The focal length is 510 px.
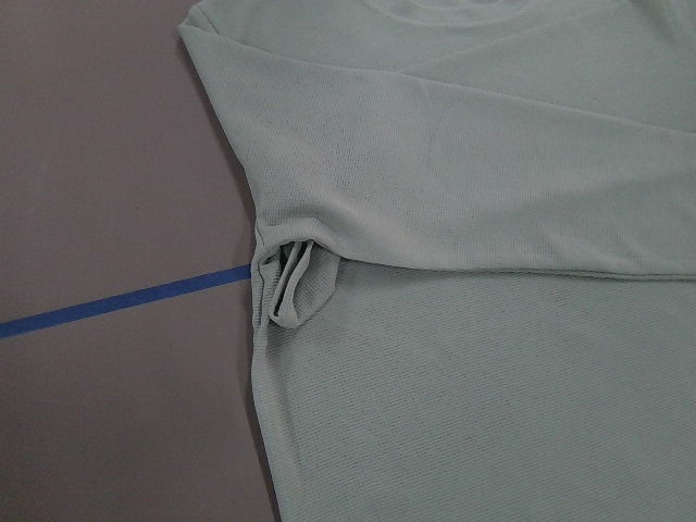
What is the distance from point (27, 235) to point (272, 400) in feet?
0.66

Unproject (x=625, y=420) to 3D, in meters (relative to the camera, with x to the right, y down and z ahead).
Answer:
(0.183, 0.103, 0.334)

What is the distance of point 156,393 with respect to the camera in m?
0.31

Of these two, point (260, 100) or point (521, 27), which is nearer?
point (260, 100)

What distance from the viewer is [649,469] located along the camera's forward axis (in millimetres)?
323

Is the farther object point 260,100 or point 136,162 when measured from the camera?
point 260,100

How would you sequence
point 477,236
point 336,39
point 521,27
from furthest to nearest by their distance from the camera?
point 521,27 → point 336,39 → point 477,236

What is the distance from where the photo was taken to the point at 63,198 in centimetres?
35.3

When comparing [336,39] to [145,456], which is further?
[336,39]

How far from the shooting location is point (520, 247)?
36.9 centimetres

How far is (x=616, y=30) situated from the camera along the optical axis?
461 millimetres

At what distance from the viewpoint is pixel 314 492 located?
0.30 meters

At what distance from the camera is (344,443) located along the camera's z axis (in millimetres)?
312

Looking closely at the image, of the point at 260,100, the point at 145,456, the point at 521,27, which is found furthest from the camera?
the point at 521,27

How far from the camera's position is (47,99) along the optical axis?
38.0cm

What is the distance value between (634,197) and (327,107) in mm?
250

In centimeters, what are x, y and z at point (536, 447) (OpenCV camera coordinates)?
(12.0, 11.7, 32.2)

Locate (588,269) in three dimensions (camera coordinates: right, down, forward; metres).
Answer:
(0.175, 0.004, 0.368)

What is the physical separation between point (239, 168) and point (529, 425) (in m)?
0.27

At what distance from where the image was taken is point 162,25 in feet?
1.36

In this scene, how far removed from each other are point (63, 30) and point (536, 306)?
16.69 inches

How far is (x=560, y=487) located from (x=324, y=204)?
0.771ft

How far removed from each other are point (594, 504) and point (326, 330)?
0.20 meters
